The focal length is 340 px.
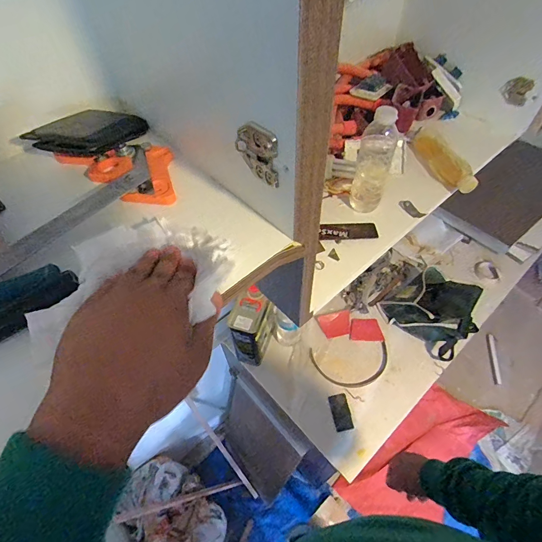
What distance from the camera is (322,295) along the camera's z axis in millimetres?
558

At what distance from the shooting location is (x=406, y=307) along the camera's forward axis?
1.074 meters

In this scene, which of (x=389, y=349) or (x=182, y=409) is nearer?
(x=389, y=349)

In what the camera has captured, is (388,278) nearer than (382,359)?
No

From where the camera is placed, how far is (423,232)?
4.637 feet

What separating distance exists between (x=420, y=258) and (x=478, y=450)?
3.610ft

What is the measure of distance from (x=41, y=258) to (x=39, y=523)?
8.90 inches

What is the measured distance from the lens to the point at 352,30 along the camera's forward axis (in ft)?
3.237

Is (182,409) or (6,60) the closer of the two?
(6,60)

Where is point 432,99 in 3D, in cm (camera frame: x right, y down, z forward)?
(36.1, -38.5, 76.4)

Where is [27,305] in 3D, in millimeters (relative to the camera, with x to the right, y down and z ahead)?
(-214, 30, 300)

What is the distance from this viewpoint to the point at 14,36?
15.63 inches

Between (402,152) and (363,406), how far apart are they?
2.347 feet

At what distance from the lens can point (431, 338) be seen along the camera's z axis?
1075 mm

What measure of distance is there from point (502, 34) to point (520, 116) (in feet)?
0.550

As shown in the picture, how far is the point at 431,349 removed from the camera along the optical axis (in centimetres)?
108.7

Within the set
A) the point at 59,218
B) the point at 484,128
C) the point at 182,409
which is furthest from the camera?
the point at 182,409

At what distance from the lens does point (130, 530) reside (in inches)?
49.66

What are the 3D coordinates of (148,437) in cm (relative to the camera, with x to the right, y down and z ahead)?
(-50.9, 69.2, 141.9)

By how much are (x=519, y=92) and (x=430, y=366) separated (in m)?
0.759

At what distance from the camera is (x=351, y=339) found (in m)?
1.116

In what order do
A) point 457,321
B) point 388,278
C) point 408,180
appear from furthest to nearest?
1. point 388,278
2. point 457,321
3. point 408,180

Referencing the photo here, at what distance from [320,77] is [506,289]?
1.201 metres
